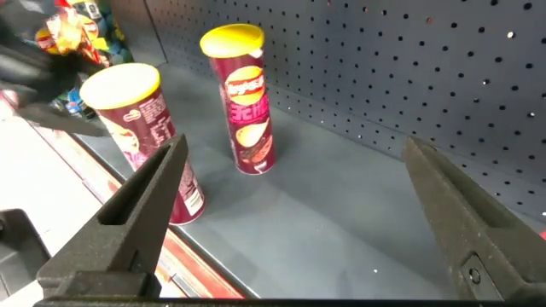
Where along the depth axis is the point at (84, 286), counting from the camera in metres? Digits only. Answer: 0.060
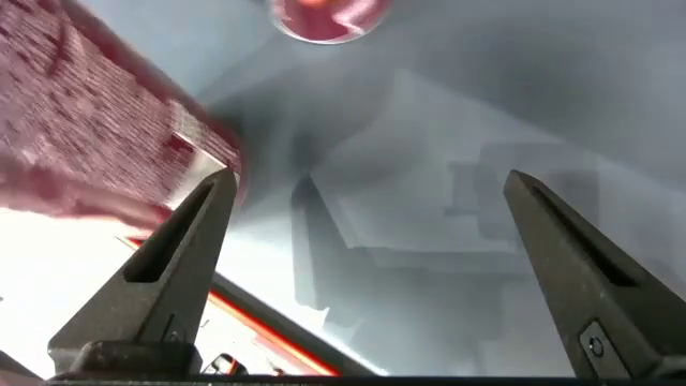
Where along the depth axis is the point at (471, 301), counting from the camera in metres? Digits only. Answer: 0.149
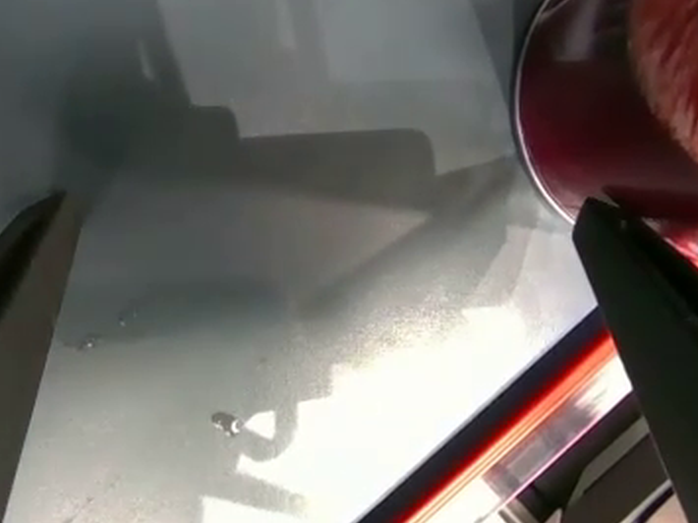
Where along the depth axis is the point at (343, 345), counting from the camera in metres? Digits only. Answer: 0.148
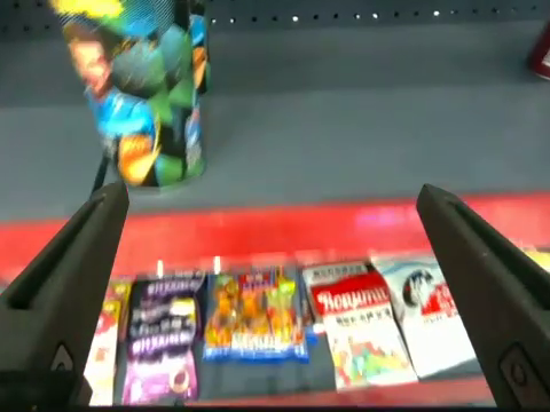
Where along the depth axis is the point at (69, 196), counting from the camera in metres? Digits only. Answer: 0.251
